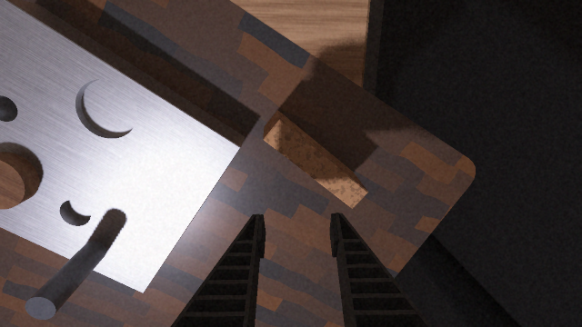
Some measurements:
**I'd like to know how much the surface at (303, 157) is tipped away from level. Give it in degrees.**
around 0 deg

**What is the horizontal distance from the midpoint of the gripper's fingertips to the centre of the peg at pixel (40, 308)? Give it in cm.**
around 15 centimetres

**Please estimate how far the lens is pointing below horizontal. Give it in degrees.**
around 72 deg

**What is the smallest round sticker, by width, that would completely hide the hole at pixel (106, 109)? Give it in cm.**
around 4 centimetres

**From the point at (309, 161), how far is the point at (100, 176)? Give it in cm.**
around 14 centimetres

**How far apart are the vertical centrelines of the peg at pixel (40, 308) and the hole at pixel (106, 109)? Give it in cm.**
around 10 centimetres

